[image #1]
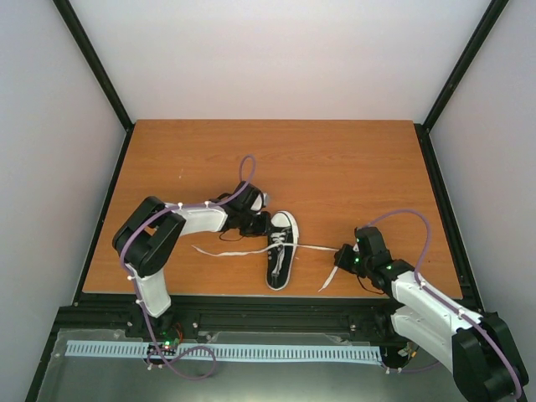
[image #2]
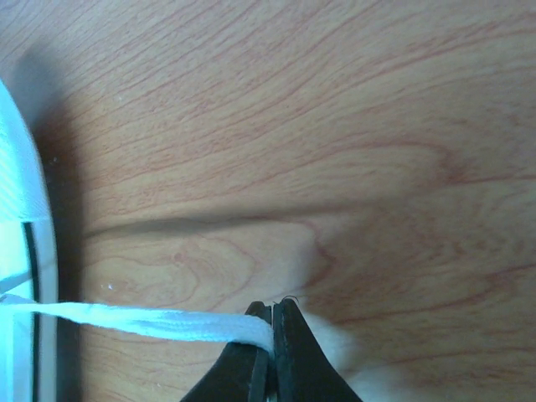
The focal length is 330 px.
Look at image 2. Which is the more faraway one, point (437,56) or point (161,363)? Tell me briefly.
Probably point (161,363).
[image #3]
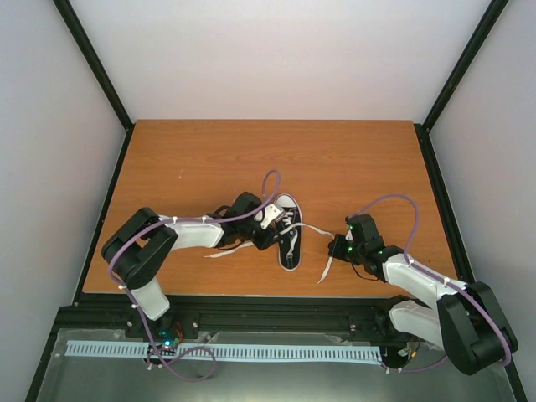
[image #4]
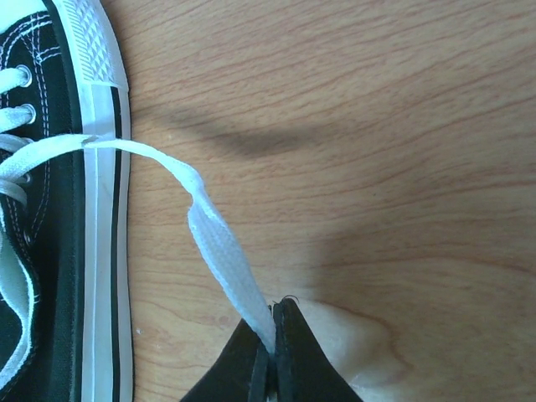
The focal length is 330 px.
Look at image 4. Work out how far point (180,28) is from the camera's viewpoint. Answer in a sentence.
Point (180,28) sits about 14.3 centimetres away.
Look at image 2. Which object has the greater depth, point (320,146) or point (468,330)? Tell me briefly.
Probably point (320,146).
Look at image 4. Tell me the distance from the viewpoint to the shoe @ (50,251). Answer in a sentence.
I'd say 14.7 centimetres.
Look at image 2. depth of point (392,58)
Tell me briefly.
Estimated at 9.0 centimetres.
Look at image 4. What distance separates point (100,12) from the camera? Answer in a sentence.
It's 15.2 centimetres away.
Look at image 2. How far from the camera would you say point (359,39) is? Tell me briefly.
Roughly 9.5 centimetres from the viewpoint.
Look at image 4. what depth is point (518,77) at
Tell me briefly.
About 8.3 centimetres.
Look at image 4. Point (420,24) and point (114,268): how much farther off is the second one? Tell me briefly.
Estimated 5.4 centimetres.
